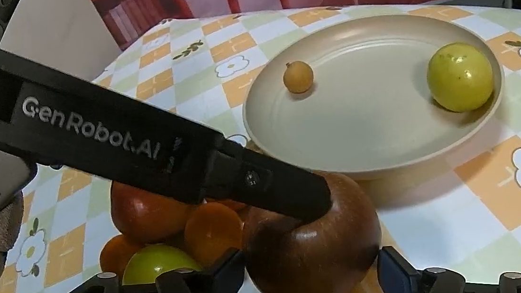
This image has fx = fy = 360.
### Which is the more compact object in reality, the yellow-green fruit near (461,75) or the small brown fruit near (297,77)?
The small brown fruit

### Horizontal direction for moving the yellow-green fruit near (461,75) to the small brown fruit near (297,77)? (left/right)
Left

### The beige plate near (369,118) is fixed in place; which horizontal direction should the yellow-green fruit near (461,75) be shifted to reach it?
Left

